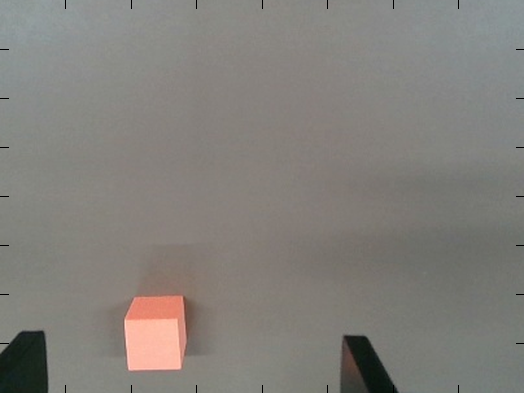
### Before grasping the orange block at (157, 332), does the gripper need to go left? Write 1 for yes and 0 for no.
1

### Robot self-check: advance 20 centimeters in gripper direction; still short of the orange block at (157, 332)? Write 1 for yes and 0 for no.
1

